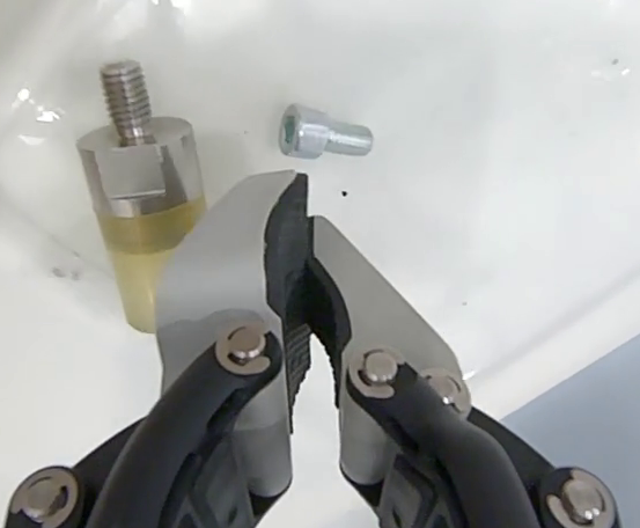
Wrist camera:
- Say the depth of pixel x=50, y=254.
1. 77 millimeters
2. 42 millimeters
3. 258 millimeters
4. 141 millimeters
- 4
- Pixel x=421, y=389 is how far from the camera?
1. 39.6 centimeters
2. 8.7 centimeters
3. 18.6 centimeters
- 2
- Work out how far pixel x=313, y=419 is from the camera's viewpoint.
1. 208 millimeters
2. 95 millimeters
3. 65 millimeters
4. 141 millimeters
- 1
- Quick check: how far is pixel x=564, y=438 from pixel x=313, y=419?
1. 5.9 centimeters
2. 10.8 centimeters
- 2
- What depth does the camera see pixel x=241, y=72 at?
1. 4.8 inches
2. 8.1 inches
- 1
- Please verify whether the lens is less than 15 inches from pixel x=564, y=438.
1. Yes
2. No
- 1
